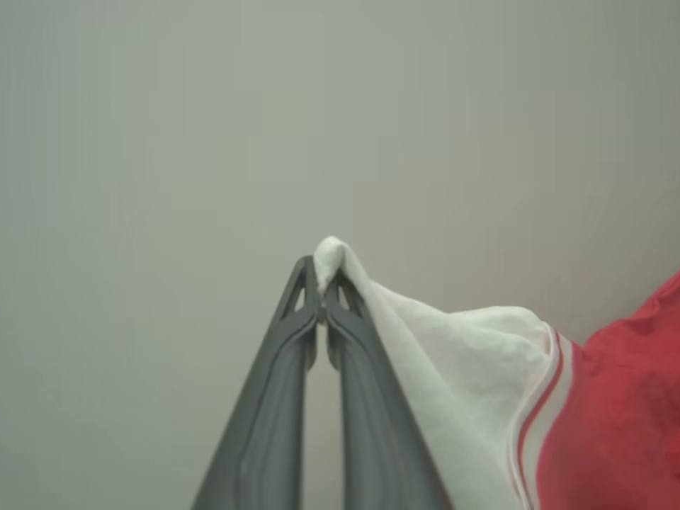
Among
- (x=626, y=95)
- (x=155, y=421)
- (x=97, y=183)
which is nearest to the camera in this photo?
(x=97, y=183)

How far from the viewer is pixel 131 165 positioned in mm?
269

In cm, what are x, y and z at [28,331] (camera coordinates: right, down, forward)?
(-27.1, 6.8, 27.1)

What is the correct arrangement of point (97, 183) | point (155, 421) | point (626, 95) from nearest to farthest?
point (97, 183) → point (155, 421) → point (626, 95)

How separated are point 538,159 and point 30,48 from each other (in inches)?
18.86

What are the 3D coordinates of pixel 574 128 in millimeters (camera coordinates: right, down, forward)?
(220, -119, 336)

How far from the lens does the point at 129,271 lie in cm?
27.7

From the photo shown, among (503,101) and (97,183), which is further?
(503,101)

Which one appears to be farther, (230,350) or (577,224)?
(577,224)

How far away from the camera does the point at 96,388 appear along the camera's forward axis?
28.5cm

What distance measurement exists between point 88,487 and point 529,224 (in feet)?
1.58

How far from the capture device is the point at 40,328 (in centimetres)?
27.2

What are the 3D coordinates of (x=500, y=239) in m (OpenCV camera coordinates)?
(0.147, -0.015, 0.330)

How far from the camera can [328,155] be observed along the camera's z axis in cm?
28.5

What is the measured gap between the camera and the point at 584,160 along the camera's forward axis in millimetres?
343

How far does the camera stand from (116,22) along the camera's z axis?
27.4 centimetres

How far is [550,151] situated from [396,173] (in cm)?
15.9

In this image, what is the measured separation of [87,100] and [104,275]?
0.15m

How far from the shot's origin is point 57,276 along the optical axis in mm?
270

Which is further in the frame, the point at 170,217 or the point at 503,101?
the point at 503,101

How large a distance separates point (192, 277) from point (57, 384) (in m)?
0.16

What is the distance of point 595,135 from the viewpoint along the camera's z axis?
13.40 inches

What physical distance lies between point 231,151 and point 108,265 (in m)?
0.14
